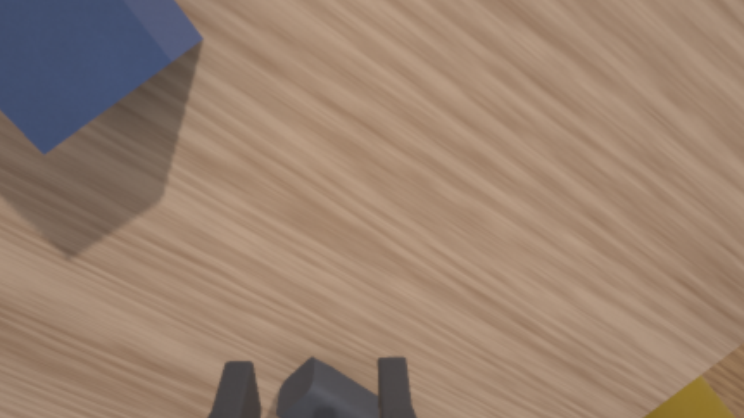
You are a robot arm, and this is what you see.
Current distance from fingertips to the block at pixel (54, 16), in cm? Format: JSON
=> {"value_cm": 7.9}
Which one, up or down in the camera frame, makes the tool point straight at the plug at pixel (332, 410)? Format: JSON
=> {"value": "down"}
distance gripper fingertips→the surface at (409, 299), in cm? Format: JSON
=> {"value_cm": 4.2}
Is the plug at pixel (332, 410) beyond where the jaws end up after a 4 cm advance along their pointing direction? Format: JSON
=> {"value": false}
